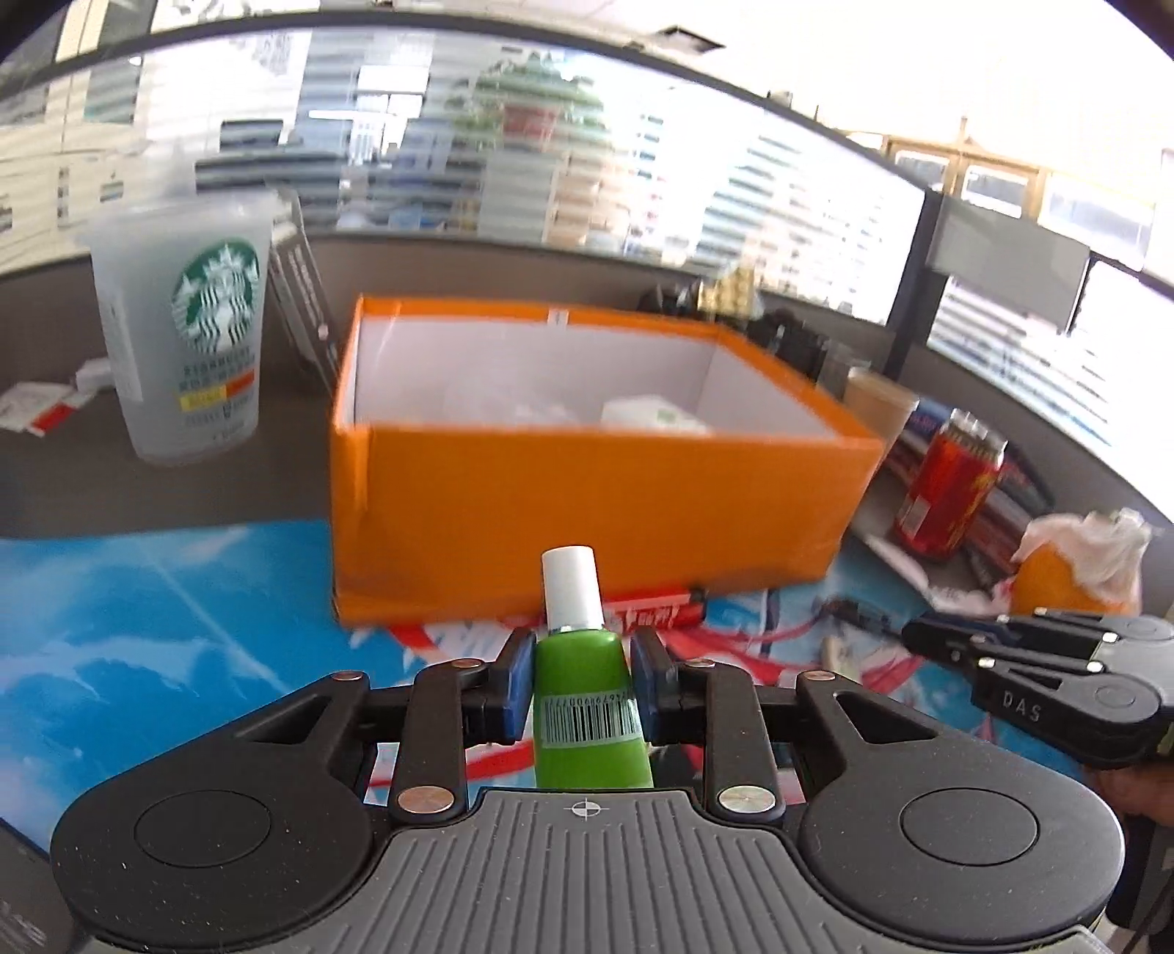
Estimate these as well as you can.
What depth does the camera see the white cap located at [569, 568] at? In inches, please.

5.5 in

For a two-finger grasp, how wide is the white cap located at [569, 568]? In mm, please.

14 mm

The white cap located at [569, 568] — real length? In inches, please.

0.9 in

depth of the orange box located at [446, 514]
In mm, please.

212 mm

